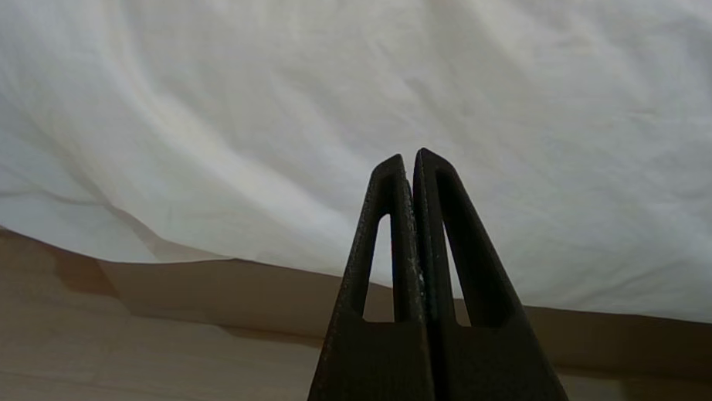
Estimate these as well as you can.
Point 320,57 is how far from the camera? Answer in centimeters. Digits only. 37
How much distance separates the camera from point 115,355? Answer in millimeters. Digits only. 815
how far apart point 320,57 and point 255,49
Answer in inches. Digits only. 2
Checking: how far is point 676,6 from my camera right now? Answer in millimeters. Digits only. 345
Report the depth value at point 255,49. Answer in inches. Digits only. 15
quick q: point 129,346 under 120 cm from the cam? Yes
